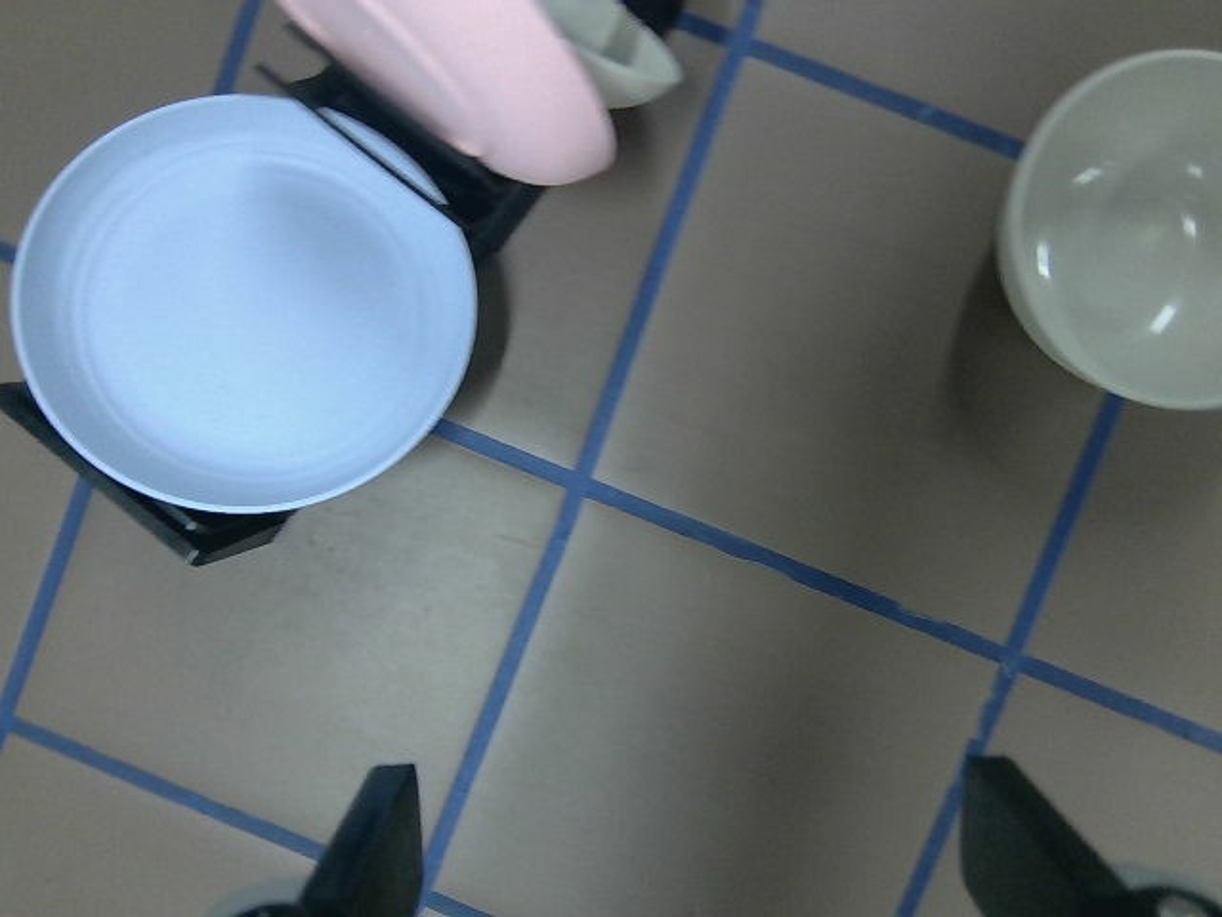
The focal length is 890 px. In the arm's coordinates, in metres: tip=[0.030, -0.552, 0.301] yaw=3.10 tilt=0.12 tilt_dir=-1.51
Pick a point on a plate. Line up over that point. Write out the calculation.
Plate: pixel (243, 310)
Going straight down, the gripper lands at: (652, 572)
Gap right in the picture ≈ -0.203 m
Gap up in the picture ≈ 0.140 m
Picture right, in the arm's axes = (cos(yaw), sin(yaw)) = (cos(3.10), sin(3.10)) = (-0.999, 0.042)
Picture up, in the arm's axes = (-sin(yaw), cos(yaw)) = (-0.042, -0.999)
Move = gap right * picture right + gap up * picture up = -0.203 * (-0.999, 0.042) + 0.140 * (-0.042, -0.999) = (0.197, -0.148) m
New position = tip + move = (0.030, -0.552) + (0.197, -0.148) = (0.227, -0.700) m
Length of the move = sqrt(0.197^2 + (-0.148)^2) = 0.246 m
Lined up before moving (within 0.02 m)? 0.246 >= 0.02, so no
